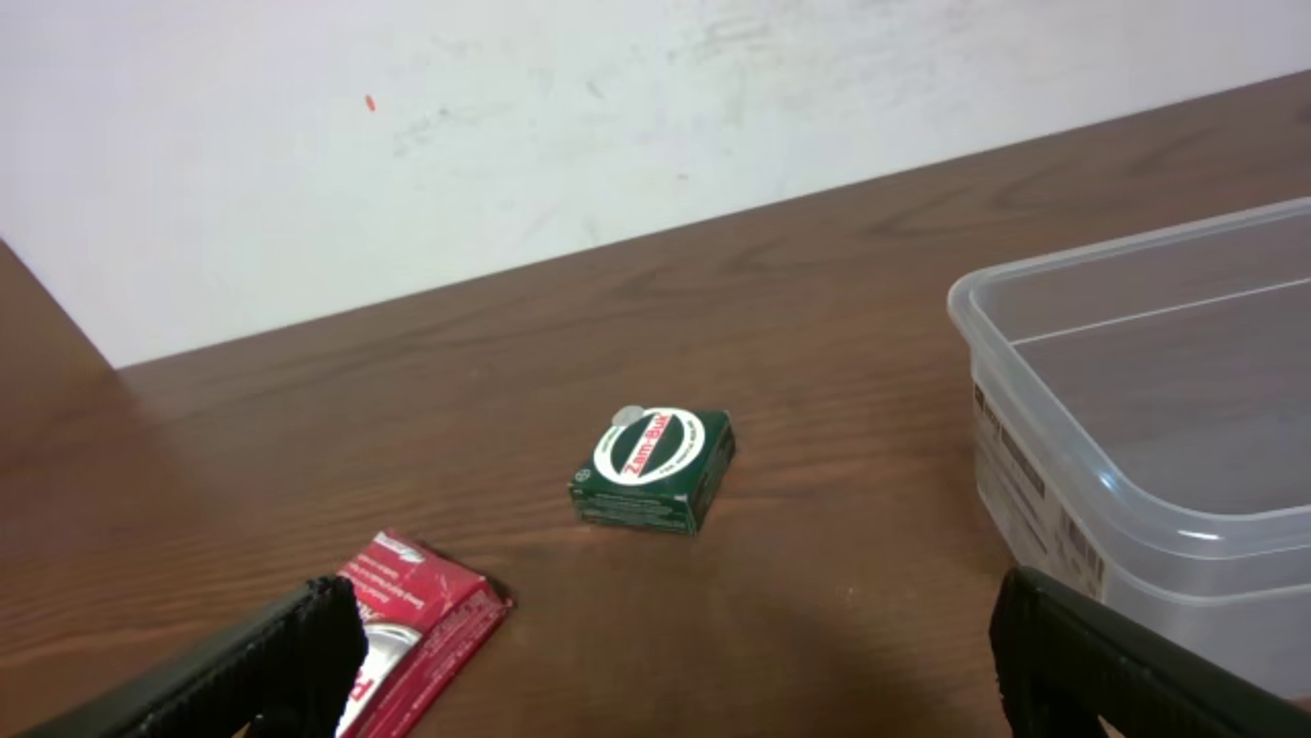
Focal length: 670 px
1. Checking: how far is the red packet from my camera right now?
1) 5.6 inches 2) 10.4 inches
2
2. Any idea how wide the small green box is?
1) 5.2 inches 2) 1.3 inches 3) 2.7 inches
3
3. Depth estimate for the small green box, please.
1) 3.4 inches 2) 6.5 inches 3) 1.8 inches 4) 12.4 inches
4
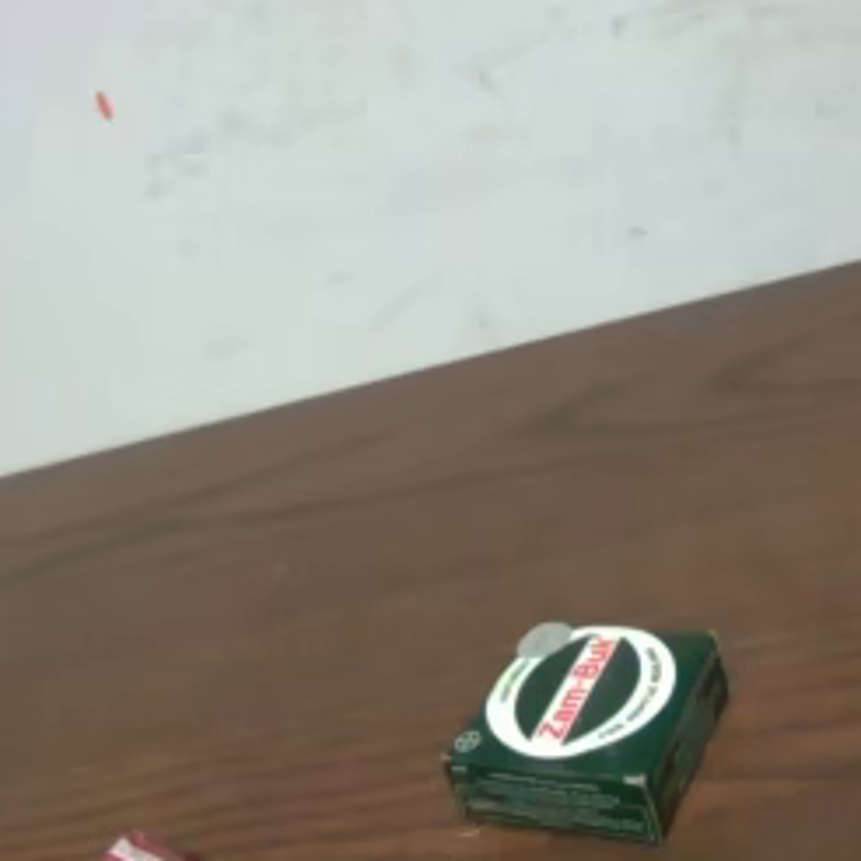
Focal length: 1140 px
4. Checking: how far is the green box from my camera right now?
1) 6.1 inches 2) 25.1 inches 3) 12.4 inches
3
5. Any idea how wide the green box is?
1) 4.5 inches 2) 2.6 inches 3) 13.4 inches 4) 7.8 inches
2
